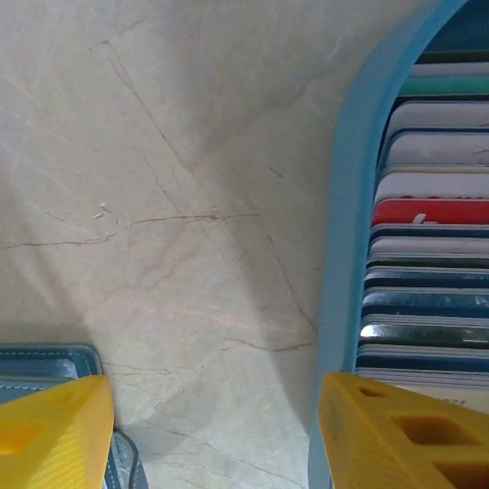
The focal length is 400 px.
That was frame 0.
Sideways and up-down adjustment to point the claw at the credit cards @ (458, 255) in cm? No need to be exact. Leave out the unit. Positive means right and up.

+6, +3

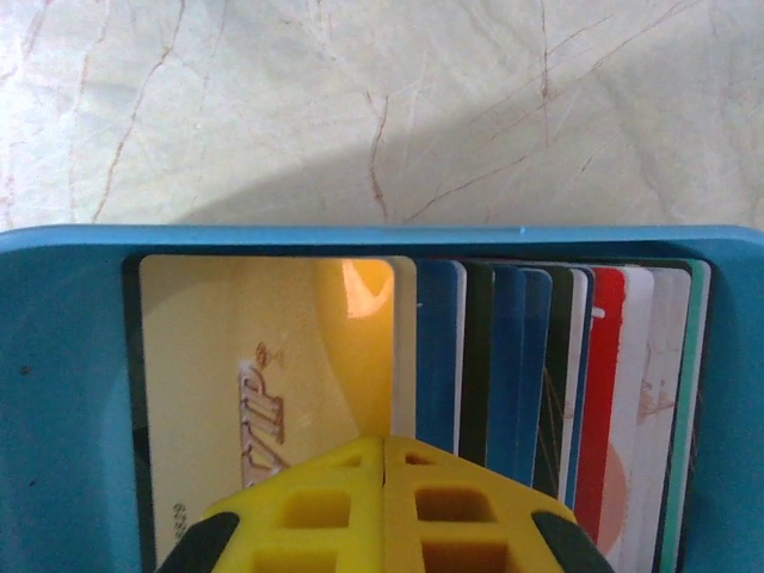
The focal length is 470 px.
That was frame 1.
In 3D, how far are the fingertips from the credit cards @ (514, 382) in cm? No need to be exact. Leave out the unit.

3

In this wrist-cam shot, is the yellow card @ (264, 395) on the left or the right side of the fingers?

left

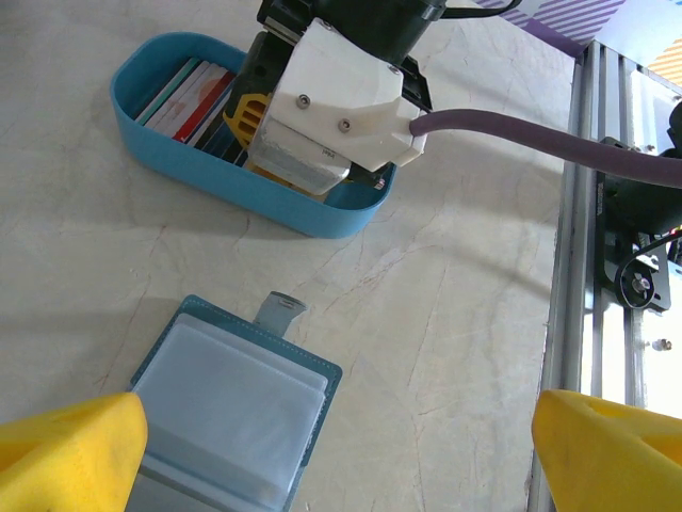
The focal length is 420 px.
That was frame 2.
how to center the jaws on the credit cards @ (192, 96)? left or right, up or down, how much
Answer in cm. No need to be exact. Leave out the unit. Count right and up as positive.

-10, +5

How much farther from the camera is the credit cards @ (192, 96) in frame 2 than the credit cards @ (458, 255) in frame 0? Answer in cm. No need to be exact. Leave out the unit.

20

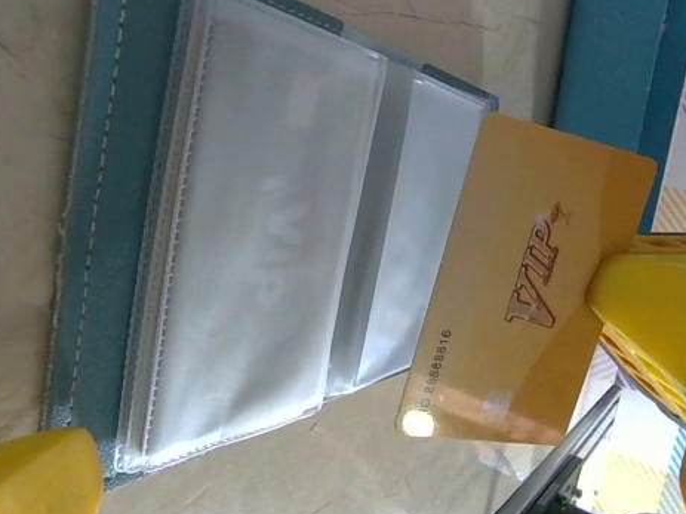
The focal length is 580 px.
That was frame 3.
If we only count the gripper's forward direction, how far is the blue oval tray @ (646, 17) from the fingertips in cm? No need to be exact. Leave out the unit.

20

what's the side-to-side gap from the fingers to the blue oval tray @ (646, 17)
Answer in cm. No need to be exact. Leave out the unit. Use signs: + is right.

+11

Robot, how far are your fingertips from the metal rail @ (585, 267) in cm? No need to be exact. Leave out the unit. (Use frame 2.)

35

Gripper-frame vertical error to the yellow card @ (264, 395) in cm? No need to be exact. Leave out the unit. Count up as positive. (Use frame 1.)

+1

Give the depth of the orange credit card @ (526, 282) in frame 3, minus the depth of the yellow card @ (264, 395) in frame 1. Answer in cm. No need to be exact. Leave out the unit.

5

